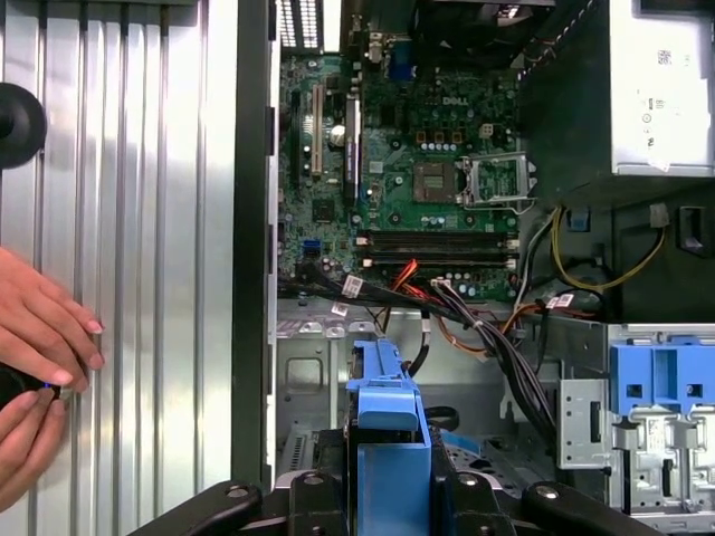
how far away is the blue carrier at (385,429) from the silver cage at (583,424)
Measure in millimetres. Number only.
=> 233
If I'm looking through this camera, how far away is the blue carrier at (385,429) (millimetres)? Number only.
=> 127
How far back from the lens is the surface at (95,128) (millimetres)? Number only.
=> 442
what is distance of the silver cage at (583,424) to the camera
Measure in millimetres. Number only.
=> 298
Estimate the camera's range to the surface at (123,36). Measure in millimetres. Number only.
=> 446
Need depth of the surface at (118,516) from the camera. Measure in millimetres. Number only.
=> 432
